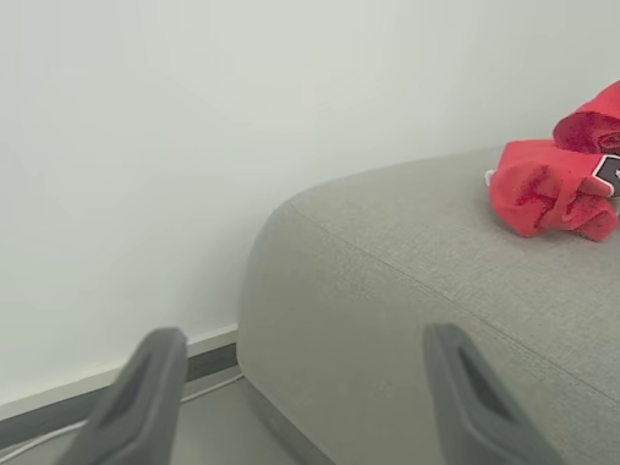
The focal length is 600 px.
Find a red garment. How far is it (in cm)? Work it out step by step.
Location: (555, 189)
Edges: (569, 228), (574, 152)
Span in pixels = sqrt((574 - 569)**2 + (228 - 152)**2) = 76 px
Real span ~ 6.6 cm
Depth = focal length * real span / span in pixels = 600 * 6.6 / 76 = 52.1 cm
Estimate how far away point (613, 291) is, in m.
0.47
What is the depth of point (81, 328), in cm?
73.6
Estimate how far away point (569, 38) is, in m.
1.05
